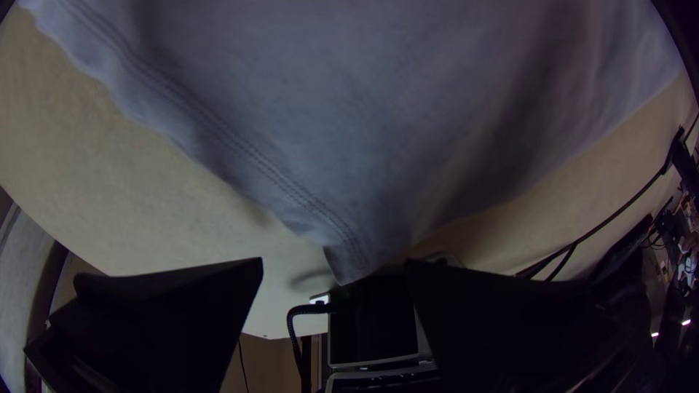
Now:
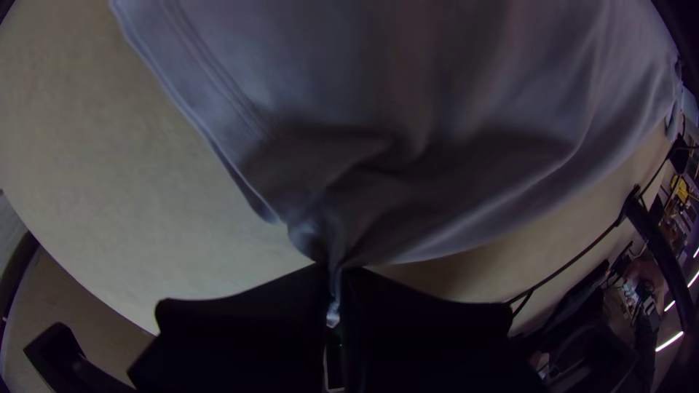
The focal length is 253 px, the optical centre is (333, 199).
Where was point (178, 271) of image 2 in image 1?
[159, 240]
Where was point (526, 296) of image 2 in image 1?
[569, 251]
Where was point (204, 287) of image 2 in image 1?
[189, 255]
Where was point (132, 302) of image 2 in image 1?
hidden
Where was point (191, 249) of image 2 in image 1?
[159, 215]
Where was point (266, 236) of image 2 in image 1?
[218, 188]
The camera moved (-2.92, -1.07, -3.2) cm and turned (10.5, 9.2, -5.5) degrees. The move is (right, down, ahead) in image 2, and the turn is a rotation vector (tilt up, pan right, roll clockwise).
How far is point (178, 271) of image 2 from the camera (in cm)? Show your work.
In image 1: (159, 240)
Lens distortion: too large to triangulate
Estimated depth ≈ 13.5 cm
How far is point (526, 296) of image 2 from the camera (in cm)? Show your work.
In image 1: (569, 251)
Lens distortion: too large to triangulate
Estimated depth ≈ 19.9 cm
